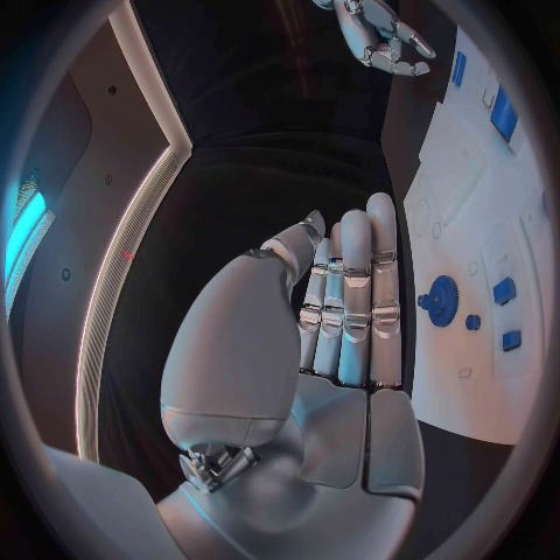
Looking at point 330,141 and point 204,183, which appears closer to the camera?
point 330,141

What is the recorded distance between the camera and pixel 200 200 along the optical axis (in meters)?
1.012

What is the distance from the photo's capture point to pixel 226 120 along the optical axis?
3.579 feet

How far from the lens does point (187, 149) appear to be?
1.466 metres

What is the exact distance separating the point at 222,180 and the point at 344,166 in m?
0.808

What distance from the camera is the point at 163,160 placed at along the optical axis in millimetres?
1304

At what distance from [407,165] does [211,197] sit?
42.19 inches

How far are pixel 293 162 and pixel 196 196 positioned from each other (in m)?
0.751

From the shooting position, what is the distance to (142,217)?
116.7cm

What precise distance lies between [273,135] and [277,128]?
50mm

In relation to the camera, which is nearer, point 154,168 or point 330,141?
point 330,141

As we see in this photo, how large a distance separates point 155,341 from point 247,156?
1142 mm

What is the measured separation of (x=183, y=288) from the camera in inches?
31.17

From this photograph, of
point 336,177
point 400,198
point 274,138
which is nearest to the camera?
point 400,198

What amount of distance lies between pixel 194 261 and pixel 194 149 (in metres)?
1.413

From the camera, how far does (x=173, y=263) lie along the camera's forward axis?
0.886m

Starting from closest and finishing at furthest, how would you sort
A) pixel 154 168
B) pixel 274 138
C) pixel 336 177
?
pixel 336 177, pixel 274 138, pixel 154 168

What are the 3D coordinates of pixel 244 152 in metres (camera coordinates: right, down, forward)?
(-0.283, -0.765, 1.021)

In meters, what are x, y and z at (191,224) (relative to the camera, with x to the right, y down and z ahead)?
(-0.610, -0.301, 0.947)

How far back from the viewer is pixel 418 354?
212 mm

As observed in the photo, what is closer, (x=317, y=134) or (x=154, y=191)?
(x=317, y=134)

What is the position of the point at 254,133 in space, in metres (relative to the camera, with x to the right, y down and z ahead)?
(-0.223, -0.956, 1.073)

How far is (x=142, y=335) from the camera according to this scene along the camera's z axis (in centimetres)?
78.2
